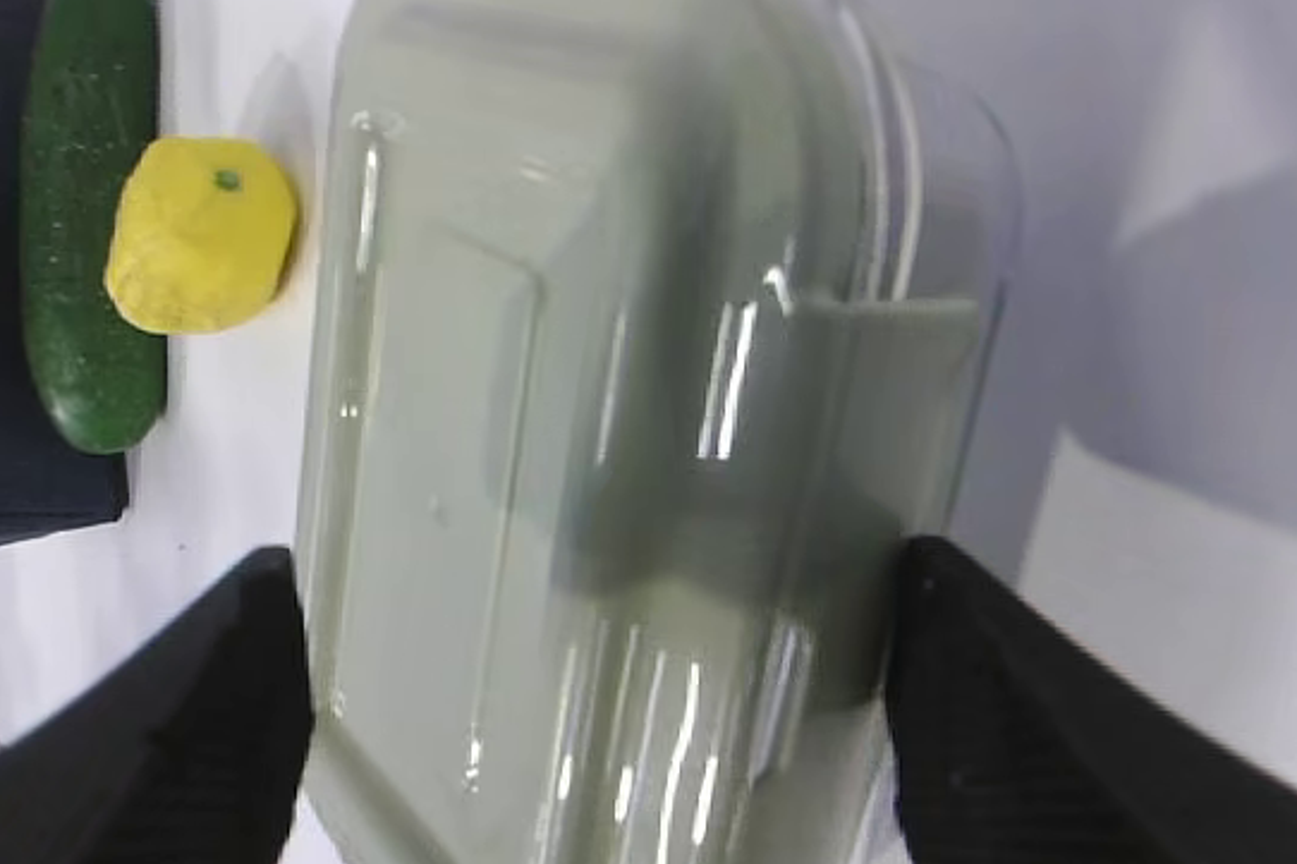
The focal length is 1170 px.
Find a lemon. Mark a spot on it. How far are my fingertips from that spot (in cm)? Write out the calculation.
Where the fingertips would meet: at (589, 619), depth ≈ 12.1 cm
Lemon: at (209, 207), depth ≈ 29.7 cm
Ahead = object depth - fingertip depth = 29.7 - 12.1 = 17.6 cm
Right of the fingertips ≈ -9.7 cm
Down from the fingertips ≈ -6.7 cm
Total distance = √(ahead² + right² + down²) = √(17.6² + (-9.7)² + (-6.7)²) = 21.2 cm
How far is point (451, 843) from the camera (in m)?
0.15
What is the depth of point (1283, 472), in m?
0.12
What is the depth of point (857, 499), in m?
0.11
